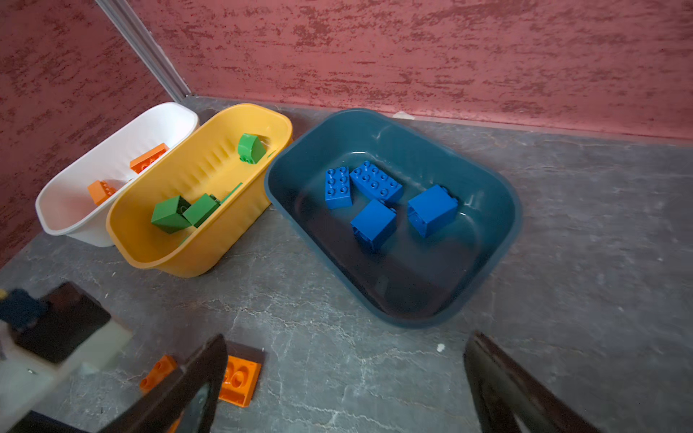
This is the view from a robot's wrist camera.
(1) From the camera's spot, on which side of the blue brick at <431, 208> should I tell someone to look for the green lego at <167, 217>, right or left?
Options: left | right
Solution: left
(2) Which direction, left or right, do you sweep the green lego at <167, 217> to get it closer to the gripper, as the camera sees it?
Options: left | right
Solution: right
